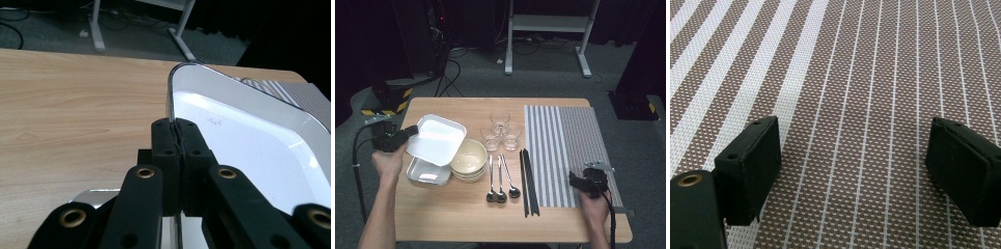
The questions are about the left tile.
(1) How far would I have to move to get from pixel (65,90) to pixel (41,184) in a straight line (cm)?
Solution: 15.3 cm
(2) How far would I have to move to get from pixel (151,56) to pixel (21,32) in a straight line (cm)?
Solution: 87.2 cm
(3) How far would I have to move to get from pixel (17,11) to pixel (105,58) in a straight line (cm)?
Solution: 153.9 cm
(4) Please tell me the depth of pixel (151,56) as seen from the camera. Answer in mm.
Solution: 1687 mm
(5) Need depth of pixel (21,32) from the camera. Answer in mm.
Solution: 1342 mm
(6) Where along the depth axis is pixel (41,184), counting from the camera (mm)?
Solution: 234 mm
